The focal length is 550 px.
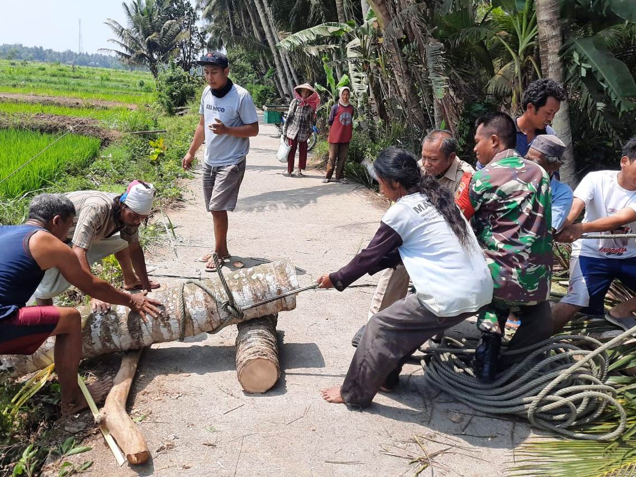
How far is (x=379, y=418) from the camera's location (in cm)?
323

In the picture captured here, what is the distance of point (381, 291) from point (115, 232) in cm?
200

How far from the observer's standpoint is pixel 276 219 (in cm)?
757

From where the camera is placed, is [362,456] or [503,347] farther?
[503,347]

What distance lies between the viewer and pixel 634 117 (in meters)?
7.73

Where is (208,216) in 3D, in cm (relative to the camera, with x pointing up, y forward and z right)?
(30, 754, -150)

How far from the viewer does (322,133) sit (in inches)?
612

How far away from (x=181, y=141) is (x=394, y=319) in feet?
36.6

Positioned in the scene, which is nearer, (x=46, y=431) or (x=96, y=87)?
(x=46, y=431)

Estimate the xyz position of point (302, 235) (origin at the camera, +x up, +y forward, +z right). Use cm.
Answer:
(3, 682, -19)

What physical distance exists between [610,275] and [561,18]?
4.91m

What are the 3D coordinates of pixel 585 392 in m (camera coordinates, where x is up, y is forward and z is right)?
(-0.81, 2.95, 1.40)

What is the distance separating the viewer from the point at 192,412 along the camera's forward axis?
10.6 ft

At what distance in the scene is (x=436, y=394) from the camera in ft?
11.5

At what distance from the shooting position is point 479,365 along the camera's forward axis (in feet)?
11.1

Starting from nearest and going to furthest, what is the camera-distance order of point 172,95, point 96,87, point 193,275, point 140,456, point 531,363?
point 140,456
point 531,363
point 193,275
point 172,95
point 96,87

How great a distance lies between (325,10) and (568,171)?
11.8 m

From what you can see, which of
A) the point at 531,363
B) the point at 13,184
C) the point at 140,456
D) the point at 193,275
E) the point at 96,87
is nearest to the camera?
the point at 140,456

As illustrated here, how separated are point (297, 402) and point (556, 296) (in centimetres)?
231

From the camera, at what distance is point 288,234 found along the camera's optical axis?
6845 millimetres

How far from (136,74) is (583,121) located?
249ft

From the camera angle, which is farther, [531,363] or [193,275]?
[193,275]

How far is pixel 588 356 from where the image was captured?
304 cm
